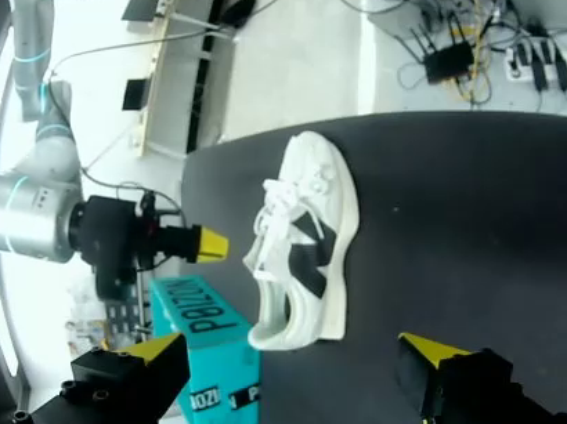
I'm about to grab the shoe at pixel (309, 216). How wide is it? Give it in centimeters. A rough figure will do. 11
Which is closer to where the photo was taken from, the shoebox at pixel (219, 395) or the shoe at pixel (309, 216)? shoe
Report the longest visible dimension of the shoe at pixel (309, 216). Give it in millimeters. 279
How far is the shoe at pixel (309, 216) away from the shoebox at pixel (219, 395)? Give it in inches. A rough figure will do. 17
